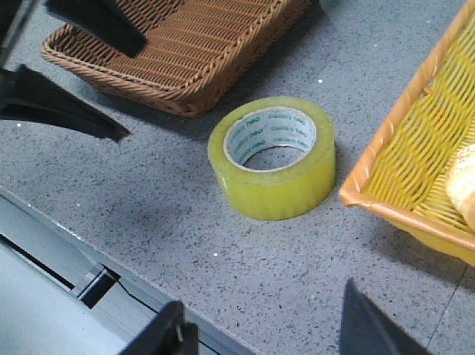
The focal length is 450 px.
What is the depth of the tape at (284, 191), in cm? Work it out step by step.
True size ≈ 10.5 cm
Edges: (210, 160), (334, 156)
Size in the image = √((334 - 210)² + (160 - 156)²) = 124 px
Depth = focal length × true size / size in the image = 450 × 10.5 / 124 = 38.1 cm
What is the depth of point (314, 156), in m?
0.368
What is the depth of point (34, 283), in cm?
151.6
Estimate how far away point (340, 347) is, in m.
0.104
